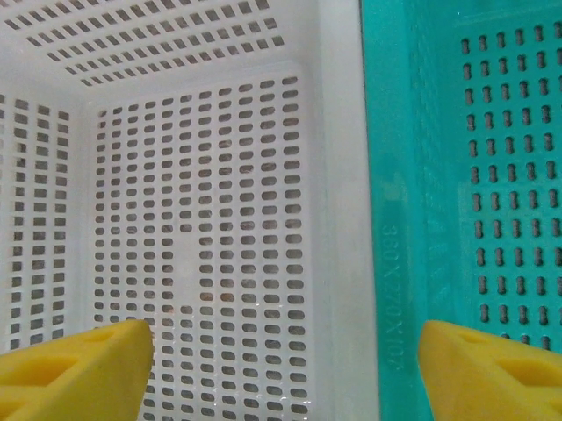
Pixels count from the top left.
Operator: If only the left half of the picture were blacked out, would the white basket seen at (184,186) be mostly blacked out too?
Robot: yes
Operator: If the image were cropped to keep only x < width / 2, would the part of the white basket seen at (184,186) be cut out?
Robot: no
